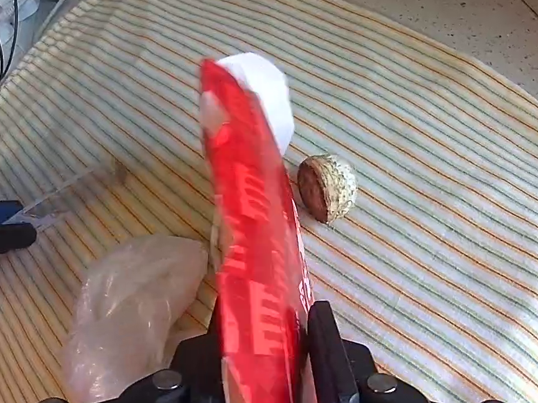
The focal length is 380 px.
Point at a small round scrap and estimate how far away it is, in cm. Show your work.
Position in the image: (327, 188)
Edges: (317, 155), (336, 219)
Size in the image = √((336 - 317)² + (219 - 155)²) = 67 px
Real size ≈ 3.1 cm
Depth = focal length × real size / size in the image = 380 × 3.1 / 67 = 17.6 cm
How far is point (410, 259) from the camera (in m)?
0.175
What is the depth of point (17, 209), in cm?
22.1
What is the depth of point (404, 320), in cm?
16.0
